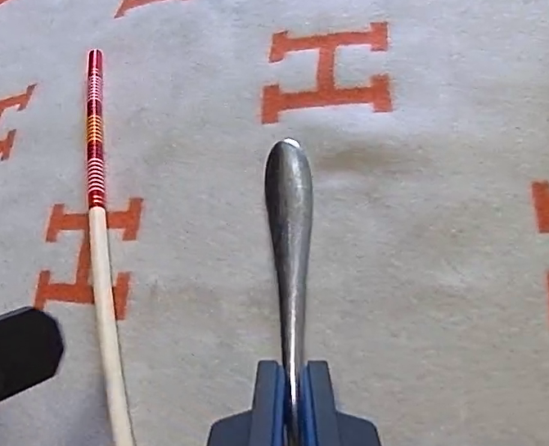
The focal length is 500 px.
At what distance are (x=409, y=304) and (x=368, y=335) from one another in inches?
0.55

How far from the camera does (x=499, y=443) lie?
0.108 meters

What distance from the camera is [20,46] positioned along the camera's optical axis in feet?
0.833

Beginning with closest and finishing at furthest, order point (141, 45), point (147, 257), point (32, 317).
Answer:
point (32, 317)
point (147, 257)
point (141, 45)

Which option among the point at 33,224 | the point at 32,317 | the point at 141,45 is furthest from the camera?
the point at 141,45

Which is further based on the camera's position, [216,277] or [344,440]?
[216,277]

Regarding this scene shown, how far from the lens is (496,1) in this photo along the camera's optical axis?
16.5 centimetres

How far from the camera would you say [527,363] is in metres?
0.114

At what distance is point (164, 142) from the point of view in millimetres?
182

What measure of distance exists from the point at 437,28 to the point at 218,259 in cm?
11.4

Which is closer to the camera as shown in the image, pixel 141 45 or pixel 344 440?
pixel 344 440

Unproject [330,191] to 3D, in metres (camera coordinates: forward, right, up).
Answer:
(0.152, 0.017, 0.010)

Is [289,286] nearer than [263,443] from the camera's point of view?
No

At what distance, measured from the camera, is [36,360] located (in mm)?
110

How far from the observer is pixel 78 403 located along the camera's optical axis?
0.149m

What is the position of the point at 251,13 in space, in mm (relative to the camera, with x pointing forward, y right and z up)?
(198, -10, 88)

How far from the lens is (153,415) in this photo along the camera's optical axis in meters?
0.139

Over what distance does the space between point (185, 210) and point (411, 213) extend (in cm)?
7.4

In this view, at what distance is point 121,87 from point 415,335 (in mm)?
156

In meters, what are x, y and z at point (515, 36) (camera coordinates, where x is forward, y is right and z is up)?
(0.156, 0.086, 0.068)

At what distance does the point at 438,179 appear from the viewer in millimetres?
143

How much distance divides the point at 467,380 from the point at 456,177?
0.060 m

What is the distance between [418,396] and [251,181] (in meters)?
0.085
